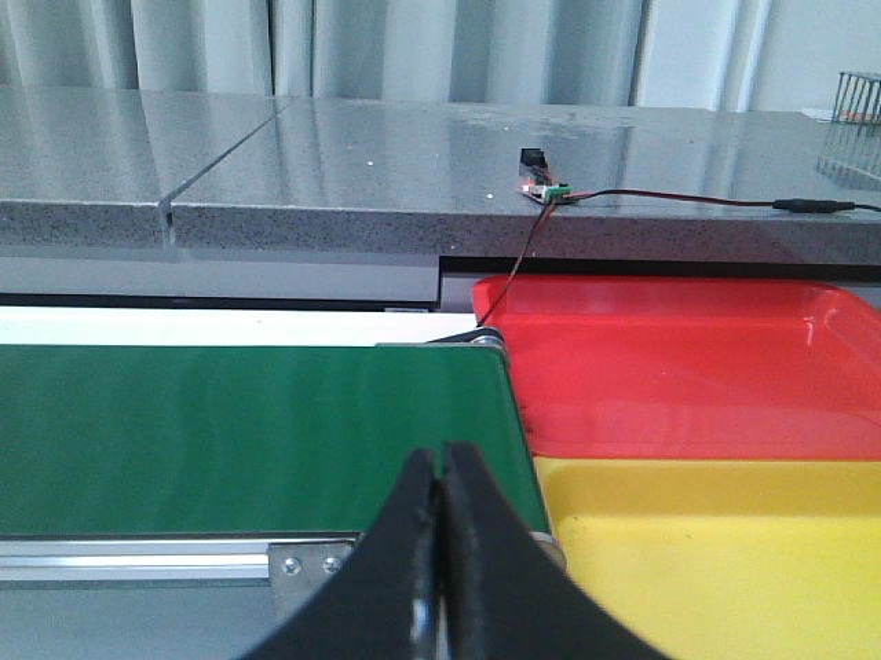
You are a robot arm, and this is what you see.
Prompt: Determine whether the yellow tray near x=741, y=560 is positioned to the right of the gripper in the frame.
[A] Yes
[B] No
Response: [A] Yes

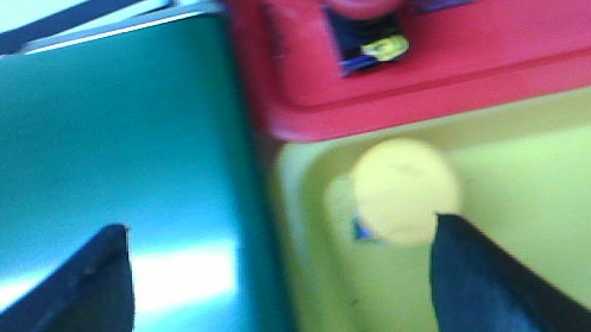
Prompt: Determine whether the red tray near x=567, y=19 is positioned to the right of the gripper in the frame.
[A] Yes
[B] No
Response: [A] Yes

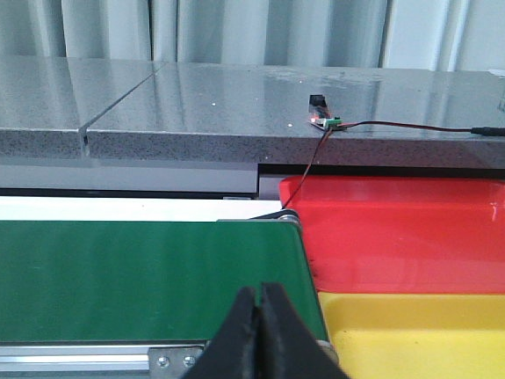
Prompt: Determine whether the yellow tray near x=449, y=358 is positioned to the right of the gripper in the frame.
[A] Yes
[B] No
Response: [A] Yes

